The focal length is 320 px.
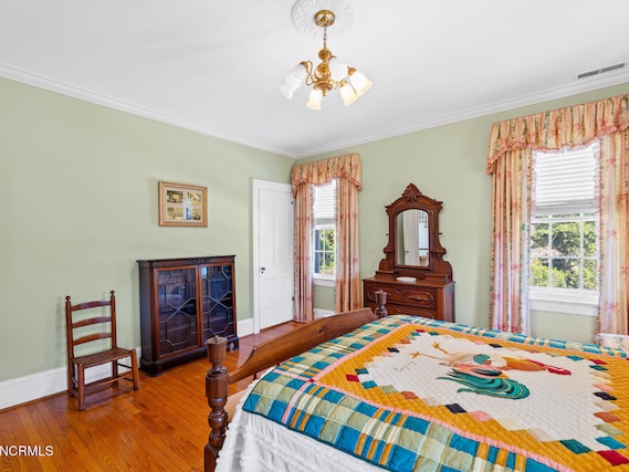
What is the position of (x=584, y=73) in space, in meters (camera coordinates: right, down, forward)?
(2.22, -1.34, 2.69)

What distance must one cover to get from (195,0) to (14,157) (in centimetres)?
199

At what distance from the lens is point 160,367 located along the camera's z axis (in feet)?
10.1

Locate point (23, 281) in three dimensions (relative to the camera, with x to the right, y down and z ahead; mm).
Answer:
(-2358, 367, 2555)

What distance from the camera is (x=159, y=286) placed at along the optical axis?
3.13m

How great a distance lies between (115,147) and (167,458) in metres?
2.71

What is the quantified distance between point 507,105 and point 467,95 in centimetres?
49

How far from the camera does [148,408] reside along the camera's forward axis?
247 cm

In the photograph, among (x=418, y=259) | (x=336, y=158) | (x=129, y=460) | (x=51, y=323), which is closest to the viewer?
(x=129, y=460)

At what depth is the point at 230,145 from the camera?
4147mm

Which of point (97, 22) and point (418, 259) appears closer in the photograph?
point (97, 22)

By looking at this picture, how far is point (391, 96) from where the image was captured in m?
3.10

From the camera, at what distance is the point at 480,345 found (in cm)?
178

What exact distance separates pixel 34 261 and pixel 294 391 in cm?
265

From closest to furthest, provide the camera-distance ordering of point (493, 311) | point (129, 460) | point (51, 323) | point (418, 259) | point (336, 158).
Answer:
1. point (129, 460)
2. point (51, 323)
3. point (493, 311)
4. point (418, 259)
5. point (336, 158)

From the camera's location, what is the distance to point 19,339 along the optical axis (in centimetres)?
253

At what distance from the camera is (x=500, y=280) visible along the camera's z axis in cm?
320

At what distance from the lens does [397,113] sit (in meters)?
3.51

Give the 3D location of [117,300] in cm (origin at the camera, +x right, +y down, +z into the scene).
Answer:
(-193, 63, 311)

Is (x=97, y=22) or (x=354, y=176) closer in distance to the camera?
(x=97, y=22)

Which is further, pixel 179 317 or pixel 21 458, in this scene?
pixel 179 317

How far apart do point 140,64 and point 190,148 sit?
130 cm

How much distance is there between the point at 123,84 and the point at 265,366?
8.84 ft
